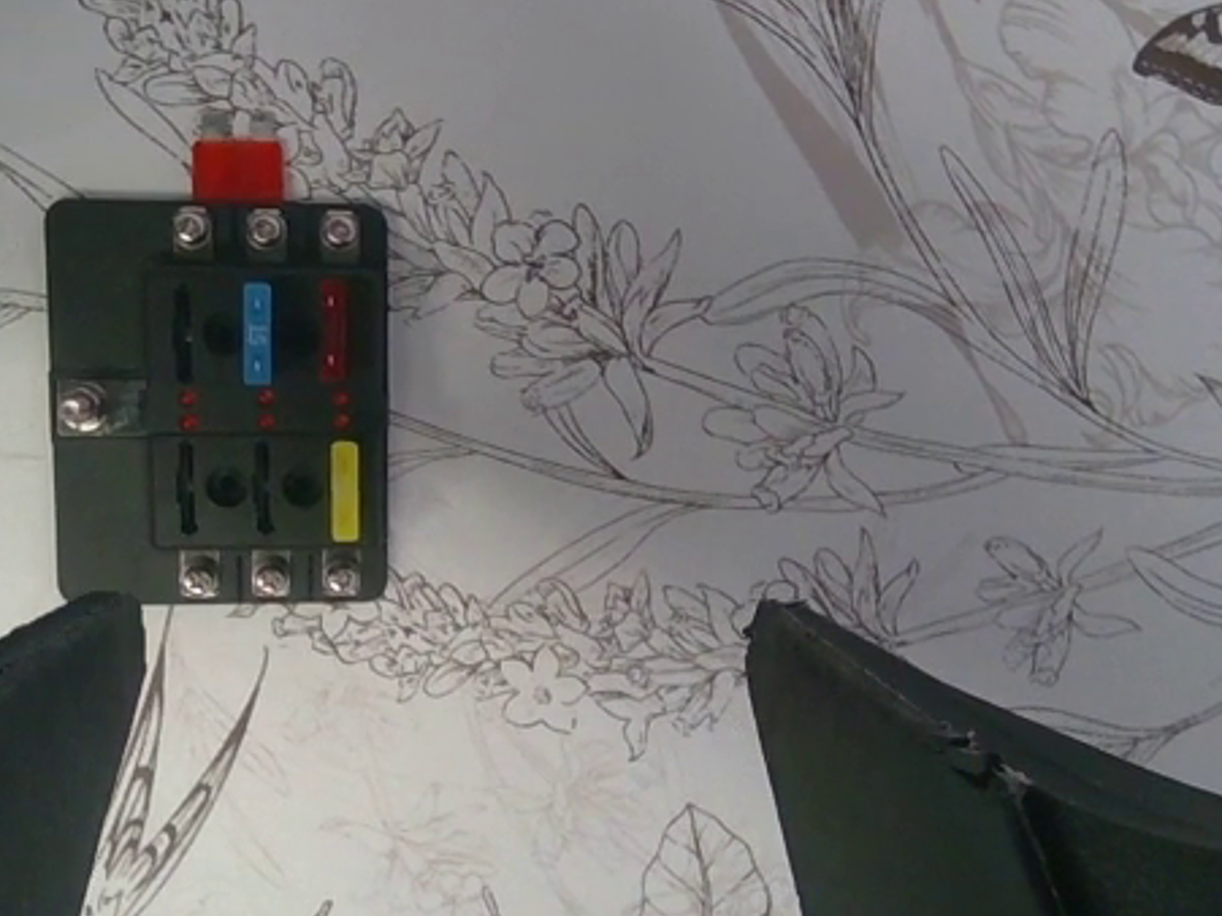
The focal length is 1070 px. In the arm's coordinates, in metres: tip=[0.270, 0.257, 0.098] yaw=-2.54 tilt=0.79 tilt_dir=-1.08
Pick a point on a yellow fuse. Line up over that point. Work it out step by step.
Yellow fuse: at (348, 462)
Spot straight below the gripper: (393, 544)
Offset right in the picture ~ -0.009 m
Offset up in the picture ~ 0.020 m
Picture right, in the arm's axes = (cos(yaw), sin(yaw)) = (cos(-2.54), sin(-2.54)) = (-0.824, -0.566)
Picture up, in the arm's axes = (-sin(yaw), cos(yaw)) = (0.566, -0.824)
Move = offset right * picture right + offset up * picture up = -0.009 * (-0.824, -0.566) + 0.020 * (0.566, -0.824) = (0.019, -0.011) m
Target = tip + move = (0.270, 0.257) + (0.019, -0.011) = (0.289, 0.246) m
Length of the move = sqrt(0.019**2 + (-0.011)**2) = 0.022 m
Lined up to begin with (within 0.02 m)? 0.022 >= 0.02, so no
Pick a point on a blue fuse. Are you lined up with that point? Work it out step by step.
Blue fuse: at (256, 294)
Spot straight below the gripper: (393, 544)
Offset right in the picture ~ -0.027 m
Offset up in the picture ~ 0.051 m
Picture right, in the arm's axes = (cos(yaw), sin(yaw)) = (cos(-2.54), sin(-2.54)) = (-0.824, -0.566)
Picture up, in the arm's axes = (-sin(yaw), cos(yaw)) = (0.566, -0.824)
Move = offset right * picture right + offset up * picture up = -0.027 * (-0.824, -0.566) + 0.051 * (0.566, -0.824) = (0.051, -0.027) m
Target = tip + move = (0.270, 0.257) + (0.051, -0.027) = (0.321, 0.230) m
Length of the move = sqrt(0.051**2 + (-0.027)**2) = 0.058 m
Lined up (within 0.02 m)? 0.058 >= 0.02, so no
